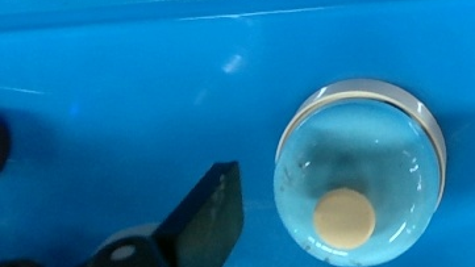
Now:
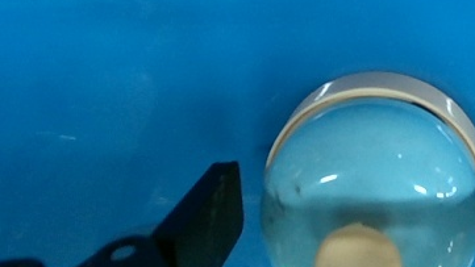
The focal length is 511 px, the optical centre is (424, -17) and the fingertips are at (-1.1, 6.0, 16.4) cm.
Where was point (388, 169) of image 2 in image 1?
[367, 151]
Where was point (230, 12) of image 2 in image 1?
[248, 36]
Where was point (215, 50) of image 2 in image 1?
[238, 65]
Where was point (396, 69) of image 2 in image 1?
[376, 75]
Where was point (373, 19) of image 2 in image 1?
[357, 38]
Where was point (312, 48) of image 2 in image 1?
[312, 60]
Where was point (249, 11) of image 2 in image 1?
[262, 34]
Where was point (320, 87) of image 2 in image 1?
[319, 89]
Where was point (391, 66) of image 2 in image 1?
[372, 73]
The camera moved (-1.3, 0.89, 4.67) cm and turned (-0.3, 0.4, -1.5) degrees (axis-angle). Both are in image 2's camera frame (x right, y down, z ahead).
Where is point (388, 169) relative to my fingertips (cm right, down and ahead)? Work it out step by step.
Same point in image 1: (367, 151)
Lens distortion: small
Corrected for the turn = (367, 151) rotated by (0.3, -0.4, 1.5) degrees = (359, 147)
Parallax in x = 359 - 388 = -29 px
Pixels from centre = 359 - 424 = -65 px
Depth = (focal length × move right - pixels from centre × move ahead) / parallax = (511 × (-1.3) - (-65) × 4.67) / (-29) = (-664.3 - (-303.55)) / (-29) = -360.75 / (-29) = 12.4 cm
Right of the camera = (x - centre x) × depth / focal length = (388 - 424) × 12.4 / 511 = -0.9 cm
Down from the camera = (y - centre y) × depth / focal length = (169 - (-17)) × 12.4 / 511 = 4.5 cm
From the fingertips = (right, down, depth) - fingertips = (-0.9, 4.5, 12.4) - (-1.1, 6.0, 16.4) = (0.2, -1.5, -4.0) cm
Between the fingers? no
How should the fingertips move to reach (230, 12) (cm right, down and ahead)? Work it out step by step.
Same point in image 1: (248, 36)
Lens distortion: small
Corrected for the turn = (248, 36) rotated by (0.3, -0.4, 1.5) degrees = (243, 29)
Parallax in y = 29 - 12 = 17 px
Pixels from centre = 29 - (-17) = 46 px
Depth = (focal length × move down - pixels from centre × move ahead) / parallax = (511 × 0.89 - 46 × 4.67) / 17 = (454.79 - 214.82) / 17 = 239.97 / 17 = 14.1 cm
Right of the camera = (x - centre x) × depth / focal length = (230 - 424) × 14.1 / 511 = -5.4 cm
Down from the camera = (y - centre y) × depth / focal length = (12 - (-17)) × 14.1 / 511 = 0.8 cm
From the fingertips = (right, down, depth) - fingertips = (-5.4, 0.8, 14.1) - (-1.1, 6.0, 16.4) = (-4.3, -5.2, -2.3) cm
Between the fingers? no
